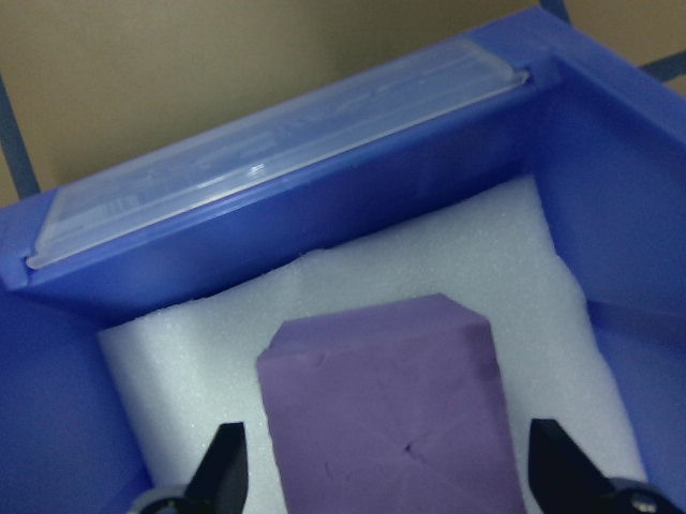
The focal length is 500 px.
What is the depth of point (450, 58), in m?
0.16
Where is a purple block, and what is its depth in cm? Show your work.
Pixel: (386, 412)
Edges: (272, 442), (504, 399)
Size in the image = sqrt((504 - 272)^2 + (442 - 399)^2) = 236 px
Real size: about 5.7 cm
Depth = focal length * real size / size in the image = 500 * 5.7 / 236 = 12.1 cm
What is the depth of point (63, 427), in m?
0.15
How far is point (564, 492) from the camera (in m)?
0.12
